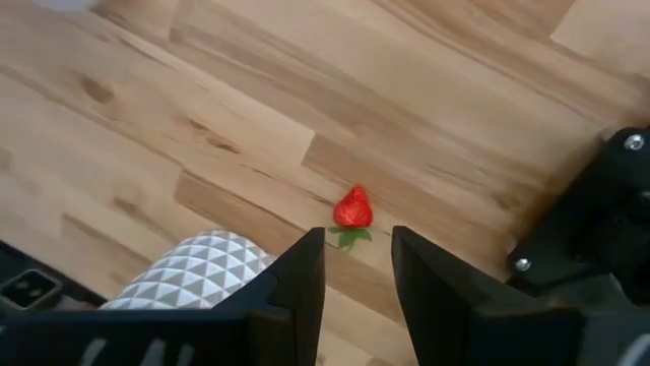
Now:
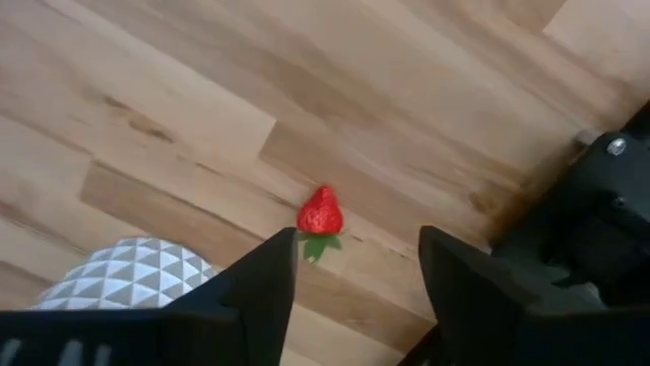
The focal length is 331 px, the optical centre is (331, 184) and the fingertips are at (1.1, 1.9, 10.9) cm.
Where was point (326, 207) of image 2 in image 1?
[356, 204]
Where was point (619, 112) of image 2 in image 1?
[645, 108]
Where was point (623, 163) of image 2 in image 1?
[644, 157]
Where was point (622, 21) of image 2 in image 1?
[631, 21]
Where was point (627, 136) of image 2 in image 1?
[644, 131]
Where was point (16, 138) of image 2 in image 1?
[134, 154]
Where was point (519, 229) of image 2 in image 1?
[543, 225]
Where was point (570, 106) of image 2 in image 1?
[589, 106]
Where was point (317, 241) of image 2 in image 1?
[349, 233]
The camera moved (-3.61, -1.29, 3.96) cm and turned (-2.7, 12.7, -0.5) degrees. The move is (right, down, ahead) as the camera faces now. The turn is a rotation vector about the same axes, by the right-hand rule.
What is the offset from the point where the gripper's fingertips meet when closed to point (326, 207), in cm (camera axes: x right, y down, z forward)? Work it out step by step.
In image 1: (356, 204)
Lens distortion: small
With the camera's turn undone = (356, 204) rotated by (2.7, -12.7, 0.5) degrees = (282, 188)
Disparity in x = 282 - 326 = -44 px
Pixels from centre = 282 - 331 = -49 px
Depth = (focal length * move right - pixels from centre * move ahead) / disparity = (331 * (-3.61) - (-49) * 3.96) / (-44) = (-1194.91 - (-194.04)) / (-44) = -1000.87 / (-44) = 22.7 cm
Right of the camera = (x - centre x) * depth / focal length = (326 - 331) * 22.7 / 331 = -0.3 cm
Down from the camera = (y - centre y) * depth / focal length = (207 - 184) * 22.7 / 331 = 1.6 cm
Offset = (right, down, depth) - fingertips = (-0.3, 1.6, 22.7) - (1.1, 1.9, 10.9) = (-1.4, -0.3, 11.8) cm
Would closing now pinch that exact spot? no
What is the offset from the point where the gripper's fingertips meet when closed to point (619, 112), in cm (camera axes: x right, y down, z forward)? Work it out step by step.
In image 1: (645, 108)
Lens distortion: small
With the camera's turn undone = (645, 108) rotated by (2.7, -12.7, 0.5) degrees = (531, 107)
Disparity in x = 531 - 619 = -88 px
Pixels from centre = 531 - 331 = 200 px
Depth = (focal length * move right - pixels from centre * move ahead) / disparity = (331 * (-3.61) - 200 * 3.96) / (-88) = (-1194.91 - 792) / (-88) = -1986.91 / (-88) = 22.6 cm
Right of the camera ~ 19.9 cm
Down from the camera ~ -5.0 cm
Offset = (right, down, depth) - fingertips = (19.9, -5.0, 22.6) - (1.1, 1.9, 10.9) = (18.8, -6.9, 11.7) cm
Would closing now pinch that exact spot? no
